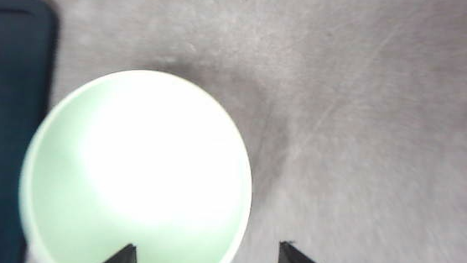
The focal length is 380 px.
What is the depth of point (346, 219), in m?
0.251
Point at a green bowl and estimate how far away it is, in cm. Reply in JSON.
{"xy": [137, 160], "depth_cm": 27.6}
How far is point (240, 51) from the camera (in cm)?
26.9
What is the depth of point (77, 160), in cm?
26.1
